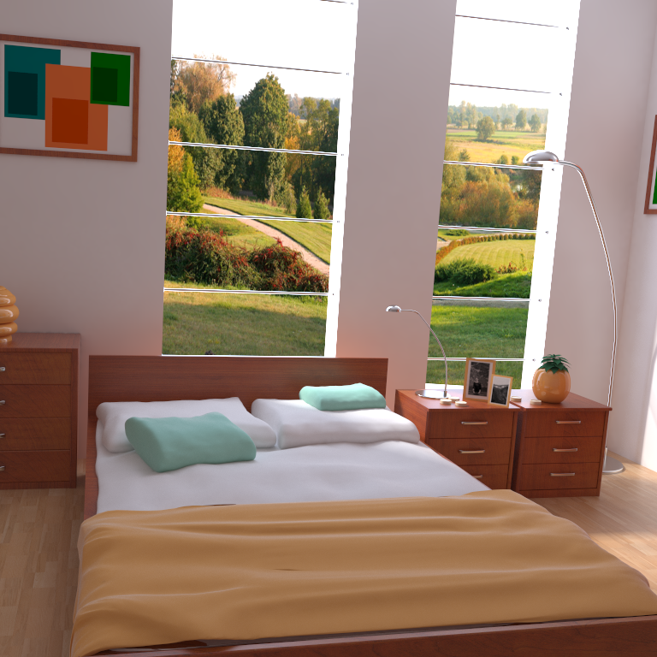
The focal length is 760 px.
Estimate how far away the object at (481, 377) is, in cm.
348.2
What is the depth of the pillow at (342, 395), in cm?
343.2
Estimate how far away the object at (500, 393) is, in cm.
339.4
